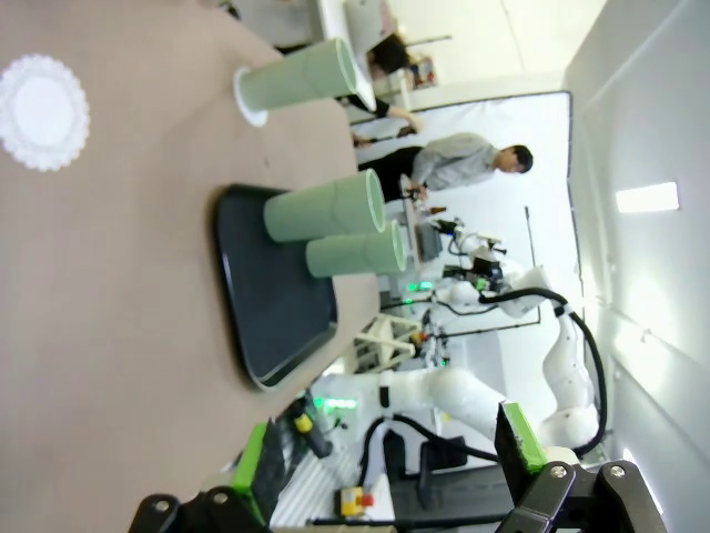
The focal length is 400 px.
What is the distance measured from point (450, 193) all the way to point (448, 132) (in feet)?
1.631

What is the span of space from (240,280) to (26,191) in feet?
0.988

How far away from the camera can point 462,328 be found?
323.1 cm

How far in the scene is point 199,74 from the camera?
0.428 meters

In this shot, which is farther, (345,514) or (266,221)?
(345,514)

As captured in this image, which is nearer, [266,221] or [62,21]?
[62,21]

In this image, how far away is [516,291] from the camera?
0.982 metres

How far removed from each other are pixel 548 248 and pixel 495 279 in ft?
8.394

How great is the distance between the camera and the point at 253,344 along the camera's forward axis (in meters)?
0.503

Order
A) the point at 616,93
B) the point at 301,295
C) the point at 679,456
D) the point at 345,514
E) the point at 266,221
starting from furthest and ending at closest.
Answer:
the point at 616,93, the point at 679,456, the point at 345,514, the point at 301,295, the point at 266,221

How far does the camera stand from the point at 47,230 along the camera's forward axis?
0.231 meters

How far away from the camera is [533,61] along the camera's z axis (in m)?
4.137

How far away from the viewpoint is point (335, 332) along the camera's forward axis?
0.749 metres

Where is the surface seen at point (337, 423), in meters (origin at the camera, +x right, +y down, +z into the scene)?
(-0.064, 0.359, 1.021)

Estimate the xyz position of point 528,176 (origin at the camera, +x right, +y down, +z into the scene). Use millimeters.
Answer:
(1367, -916, 3016)

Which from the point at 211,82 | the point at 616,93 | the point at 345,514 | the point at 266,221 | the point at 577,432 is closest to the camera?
the point at 211,82

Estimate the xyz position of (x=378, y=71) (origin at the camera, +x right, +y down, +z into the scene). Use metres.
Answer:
(0.080, -1.021, 1.712)

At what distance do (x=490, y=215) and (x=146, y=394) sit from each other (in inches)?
124.79

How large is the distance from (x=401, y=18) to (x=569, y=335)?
4.741m

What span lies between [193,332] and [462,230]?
234.0 centimetres

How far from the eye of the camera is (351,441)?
106.4 cm

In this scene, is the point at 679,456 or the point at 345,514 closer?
the point at 345,514

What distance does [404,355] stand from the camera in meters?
2.139
